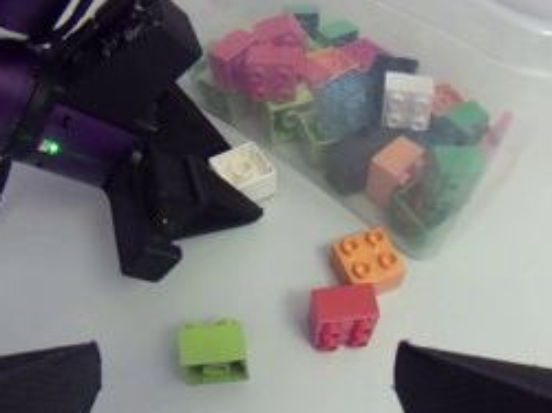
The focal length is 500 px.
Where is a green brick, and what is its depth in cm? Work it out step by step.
Pixel: (210, 350)
Edges: (176, 355), (247, 348)
Size in pixels = √((247 − 176)² + (355 − 348)²) = 71 px
Physical size ≈ 3.3 cm
Distance from the camera = focal length × physical size / size in pixels = 500 × 3.3 / 71 = 23.2 cm
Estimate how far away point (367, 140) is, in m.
0.247
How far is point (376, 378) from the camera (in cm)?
24.7
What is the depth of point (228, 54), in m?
0.292
